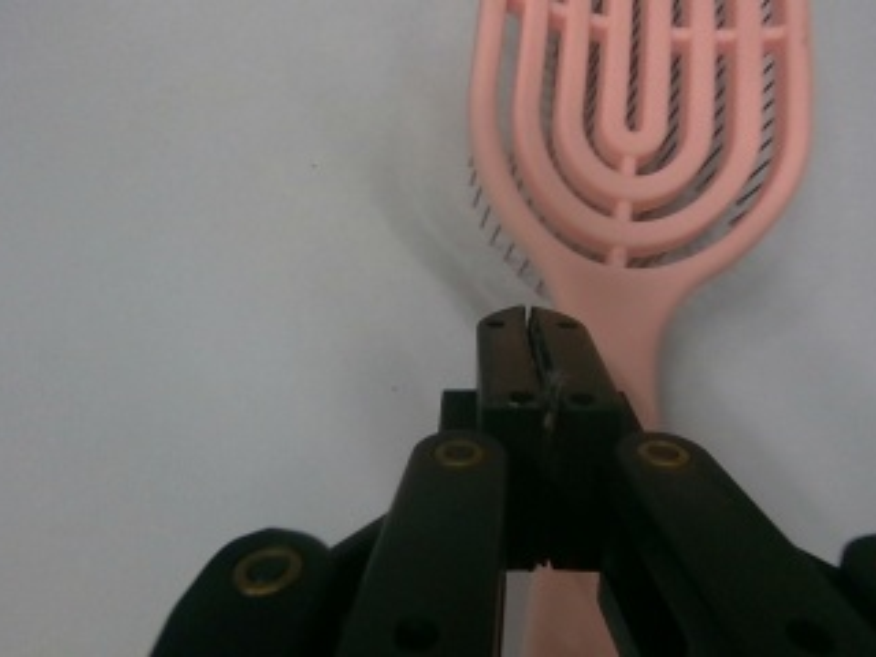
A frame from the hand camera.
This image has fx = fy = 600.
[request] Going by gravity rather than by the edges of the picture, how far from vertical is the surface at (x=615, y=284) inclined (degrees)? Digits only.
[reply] 79
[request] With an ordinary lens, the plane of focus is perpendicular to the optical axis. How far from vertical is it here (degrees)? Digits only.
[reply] 75
